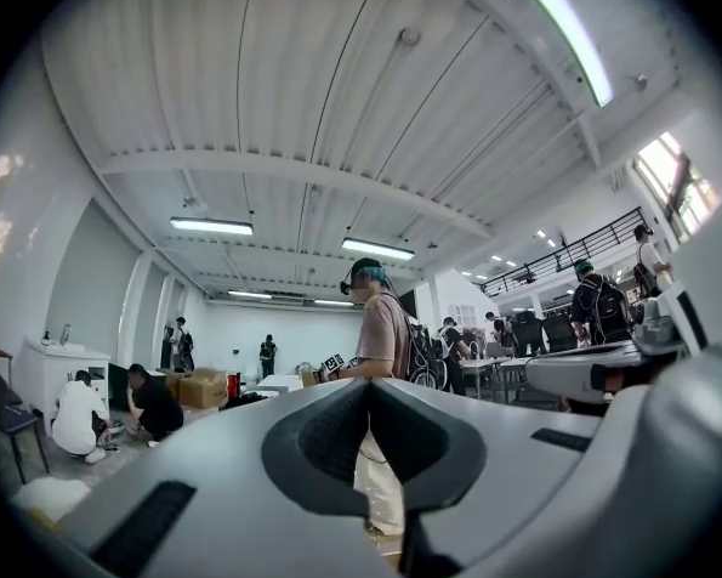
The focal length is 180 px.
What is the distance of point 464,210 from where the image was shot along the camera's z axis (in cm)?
221.5

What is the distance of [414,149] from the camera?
1.46 metres

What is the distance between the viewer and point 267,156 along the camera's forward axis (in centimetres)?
142.7

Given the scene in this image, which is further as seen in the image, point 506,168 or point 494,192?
point 494,192

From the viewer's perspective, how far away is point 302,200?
82.21 inches

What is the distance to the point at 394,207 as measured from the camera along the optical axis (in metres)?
2.22

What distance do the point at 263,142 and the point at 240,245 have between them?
7.040 ft

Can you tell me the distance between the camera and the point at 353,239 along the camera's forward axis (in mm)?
2440

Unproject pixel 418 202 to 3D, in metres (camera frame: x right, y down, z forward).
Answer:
(0.663, -1.015, 1.961)

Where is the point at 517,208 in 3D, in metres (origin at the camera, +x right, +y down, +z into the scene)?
(2.242, -1.156, 2.008)

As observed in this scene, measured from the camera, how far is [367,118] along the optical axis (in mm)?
1183

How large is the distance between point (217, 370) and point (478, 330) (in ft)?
16.81

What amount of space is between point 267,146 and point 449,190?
202.7 cm

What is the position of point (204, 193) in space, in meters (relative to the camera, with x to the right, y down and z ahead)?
(-1.955, -1.177, 1.722)

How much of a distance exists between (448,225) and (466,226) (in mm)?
335

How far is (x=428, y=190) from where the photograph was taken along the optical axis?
193.1cm

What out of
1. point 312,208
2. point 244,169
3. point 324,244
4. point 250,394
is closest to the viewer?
point 250,394

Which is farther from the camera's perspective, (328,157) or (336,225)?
(336,225)

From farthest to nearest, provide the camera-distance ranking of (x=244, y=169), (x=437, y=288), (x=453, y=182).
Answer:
(x=437, y=288)
(x=453, y=182)
(x=244, y=169)

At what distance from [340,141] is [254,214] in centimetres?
155.8

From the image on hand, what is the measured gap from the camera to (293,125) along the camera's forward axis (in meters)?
1.20

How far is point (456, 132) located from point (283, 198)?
2001mm

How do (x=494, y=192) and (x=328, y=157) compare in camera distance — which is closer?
(x=328, y=157)
